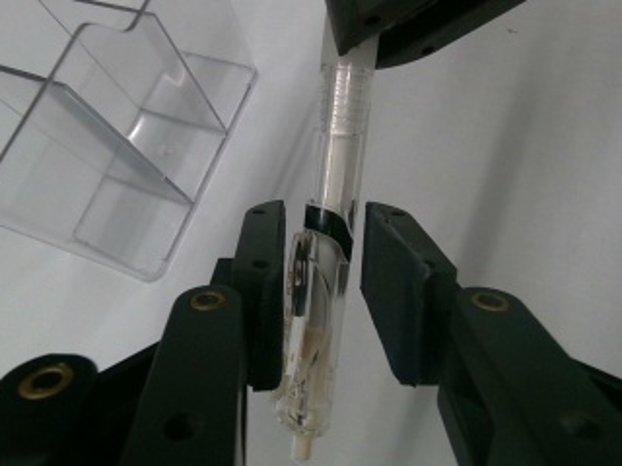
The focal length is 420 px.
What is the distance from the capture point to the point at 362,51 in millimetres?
87

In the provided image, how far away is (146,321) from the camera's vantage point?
0.194 m

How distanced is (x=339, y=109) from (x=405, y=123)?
0.125 meters

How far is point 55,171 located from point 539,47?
21.8cm

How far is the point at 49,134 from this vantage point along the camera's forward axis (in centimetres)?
11.6

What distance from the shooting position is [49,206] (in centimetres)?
12.4

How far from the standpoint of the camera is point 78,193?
13.4 centimetres

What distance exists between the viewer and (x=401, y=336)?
0.085 m

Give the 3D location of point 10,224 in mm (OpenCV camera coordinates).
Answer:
(-85, -2, 116)

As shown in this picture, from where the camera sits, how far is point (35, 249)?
216 millimetres

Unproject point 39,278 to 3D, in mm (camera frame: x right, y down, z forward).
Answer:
(-140, 24, 211)

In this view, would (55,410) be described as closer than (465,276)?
Yes

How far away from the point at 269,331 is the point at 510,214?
14.6cm

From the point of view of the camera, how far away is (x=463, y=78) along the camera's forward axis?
0.209m

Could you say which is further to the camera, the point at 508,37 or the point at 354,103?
the point at 508,37

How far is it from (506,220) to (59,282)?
0.708ft

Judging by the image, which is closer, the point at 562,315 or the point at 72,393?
the point at 72,393

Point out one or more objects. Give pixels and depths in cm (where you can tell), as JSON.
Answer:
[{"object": "clear plastic pen", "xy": [341, 146]}, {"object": "organizer", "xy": [107, 146], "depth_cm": 14.0}]
